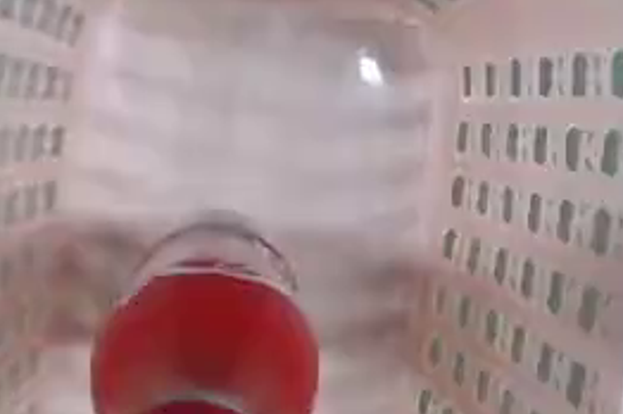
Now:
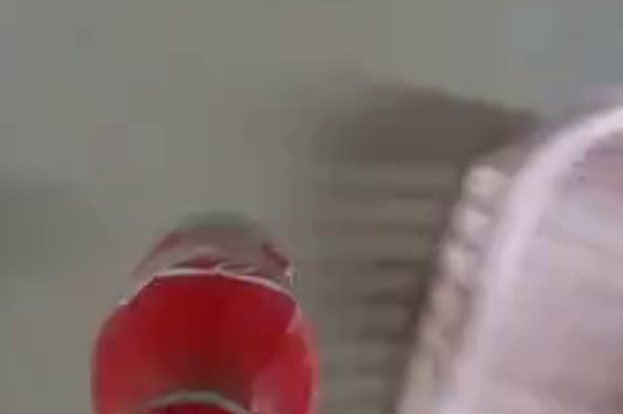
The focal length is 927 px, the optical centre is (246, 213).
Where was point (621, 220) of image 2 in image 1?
[309, 68]
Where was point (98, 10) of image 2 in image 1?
out of view
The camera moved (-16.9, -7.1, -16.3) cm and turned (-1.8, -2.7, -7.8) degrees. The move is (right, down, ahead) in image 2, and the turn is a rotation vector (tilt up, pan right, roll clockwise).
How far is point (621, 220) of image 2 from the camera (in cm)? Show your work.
Same point in image 1: (309, 68)
Lens distortion: small
Without the rotation = (309, 68) rotated by (1.8, 2.7, 7.8) degrees = (375, 50)
Disparity in x = 375 - 621 = -246 px
Pixels from centre = 375 - 246 = 129 px
Depth = (focal length · move right - pixels from centre · move ahead) / disparity = (927 · (-16.9) - 129 · (-16.3)) / (-246) = (-15666.3 - (-2102.7)) / (-246) = -13563.6 / (-246) = 55.1 cm
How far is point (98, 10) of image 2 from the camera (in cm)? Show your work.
Same point in image 1: out of view, so can't triangulate
Depth ≈ 53.6 cm
